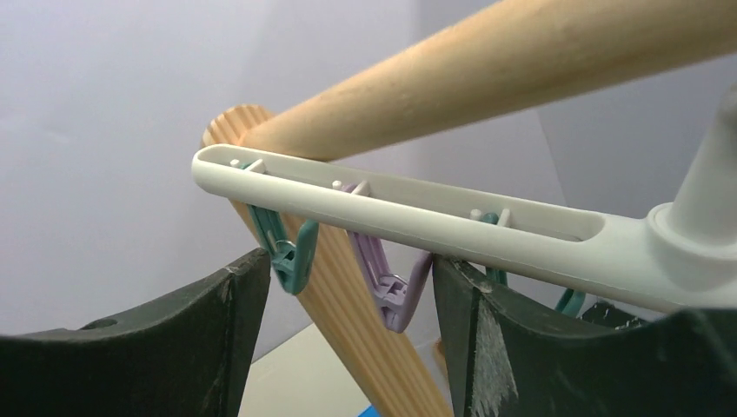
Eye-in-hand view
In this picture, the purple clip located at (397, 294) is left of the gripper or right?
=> Aligning the TCP with the purple clip located at (397, 294) requires a shift to the right.
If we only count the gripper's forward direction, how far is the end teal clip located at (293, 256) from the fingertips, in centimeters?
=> The gripper's remaining advance to be level with the end teal clip located at (293, 256) is 1.4 centimetres.
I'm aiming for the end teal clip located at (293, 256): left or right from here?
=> Relative to the end effector, the end teal clip located at (293, 256) falls on the left.
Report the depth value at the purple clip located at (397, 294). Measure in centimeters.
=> The camera is separated from the purple clip located at (397, 294) by 15.4 centimetres.
